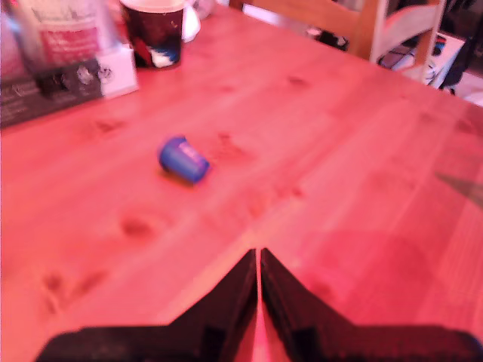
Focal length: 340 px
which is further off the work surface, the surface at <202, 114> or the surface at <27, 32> the surface at <27, 32>
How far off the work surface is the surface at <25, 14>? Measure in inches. 3.9 in
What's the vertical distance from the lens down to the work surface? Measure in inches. 8.9 in
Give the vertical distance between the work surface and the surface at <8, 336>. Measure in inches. 0.0 in
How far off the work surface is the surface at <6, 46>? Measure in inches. 3.0 in
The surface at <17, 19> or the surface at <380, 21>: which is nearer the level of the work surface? the surface at <380, 21>
